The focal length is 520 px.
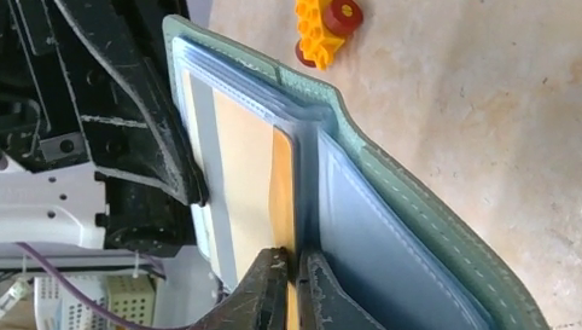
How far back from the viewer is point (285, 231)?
5.57 inches

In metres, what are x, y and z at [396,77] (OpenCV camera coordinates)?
(0.070, -0.058, 0.348)

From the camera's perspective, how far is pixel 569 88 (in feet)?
0.761

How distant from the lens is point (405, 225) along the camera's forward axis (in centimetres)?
10.6

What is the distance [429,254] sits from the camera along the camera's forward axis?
0.101 m

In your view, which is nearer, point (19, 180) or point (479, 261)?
point (479, 261)

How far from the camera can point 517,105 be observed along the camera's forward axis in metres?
0.257

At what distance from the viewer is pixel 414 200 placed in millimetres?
107

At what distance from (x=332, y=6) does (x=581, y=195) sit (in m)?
0.224

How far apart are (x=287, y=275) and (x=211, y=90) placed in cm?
5.6

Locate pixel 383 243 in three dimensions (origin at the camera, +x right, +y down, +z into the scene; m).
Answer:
(0.020, 0.017, 0.111)

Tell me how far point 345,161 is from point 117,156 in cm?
14.6

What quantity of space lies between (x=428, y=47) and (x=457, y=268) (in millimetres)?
246

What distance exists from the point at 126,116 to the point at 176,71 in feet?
0.194

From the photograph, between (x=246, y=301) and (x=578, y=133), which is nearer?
(x=246, y=301)

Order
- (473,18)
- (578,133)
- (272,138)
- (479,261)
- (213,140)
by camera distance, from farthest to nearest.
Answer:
1. (473,18)
2. (578,133)
3. (213,140)
4. (272,138)
5. (479,261)

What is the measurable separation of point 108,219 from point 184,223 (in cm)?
8.0

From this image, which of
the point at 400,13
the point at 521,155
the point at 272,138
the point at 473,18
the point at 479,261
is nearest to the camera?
the point at 479,261

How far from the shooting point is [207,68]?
14.8 centimetres

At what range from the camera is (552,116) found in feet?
0.784

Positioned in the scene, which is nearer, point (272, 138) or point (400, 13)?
point (272, 138)

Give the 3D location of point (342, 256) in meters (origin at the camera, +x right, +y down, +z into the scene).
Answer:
(0.013, 0.023, 0.127)

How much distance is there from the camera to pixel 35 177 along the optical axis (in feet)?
1.569
